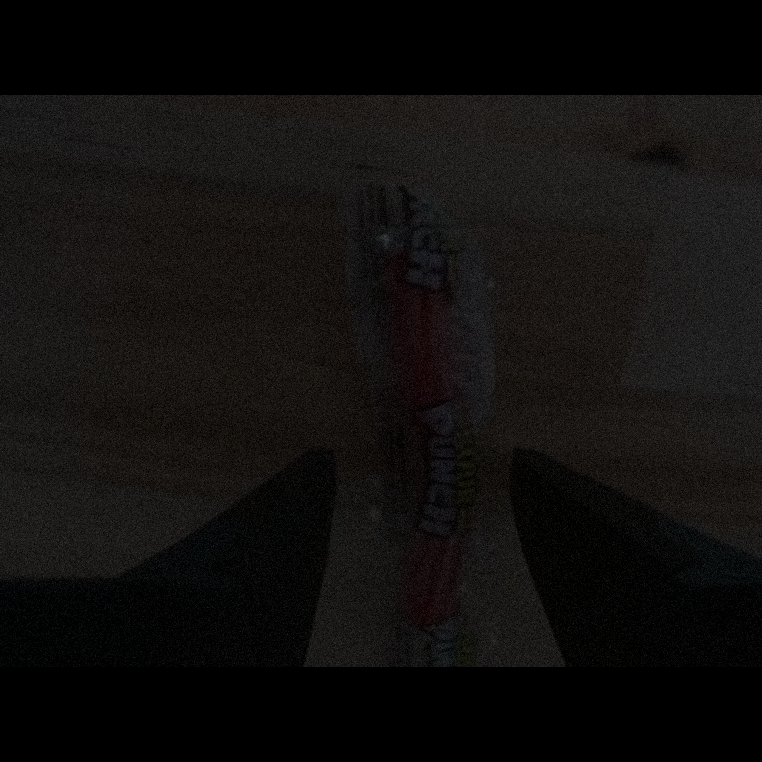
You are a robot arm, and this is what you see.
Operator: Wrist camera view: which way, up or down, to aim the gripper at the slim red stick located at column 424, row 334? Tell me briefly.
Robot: Looks like up.
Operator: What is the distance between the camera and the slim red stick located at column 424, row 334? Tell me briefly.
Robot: Somewhere near 9.2cm.
